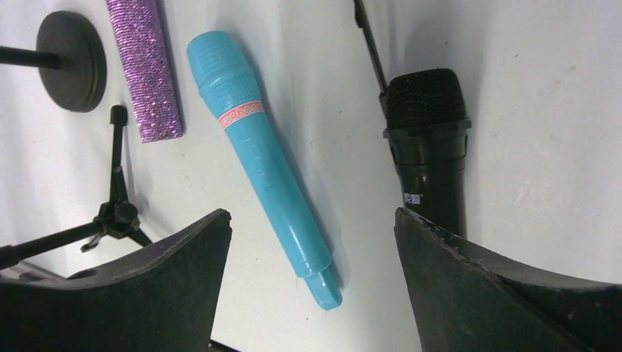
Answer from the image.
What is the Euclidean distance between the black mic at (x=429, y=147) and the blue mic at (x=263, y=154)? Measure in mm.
Straight line: 121 millimeters.
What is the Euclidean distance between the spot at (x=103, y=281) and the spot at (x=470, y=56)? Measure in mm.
Straight line: 216 millimeters.
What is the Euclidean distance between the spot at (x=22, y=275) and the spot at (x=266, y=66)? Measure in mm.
Straight line: 579 millimeters.
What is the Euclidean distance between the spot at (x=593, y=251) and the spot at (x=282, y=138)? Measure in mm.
Straight line: 222 millimeters.
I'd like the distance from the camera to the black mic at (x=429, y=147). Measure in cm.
17.4 centimeters, roughly.
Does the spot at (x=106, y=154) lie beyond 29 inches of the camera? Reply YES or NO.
NO
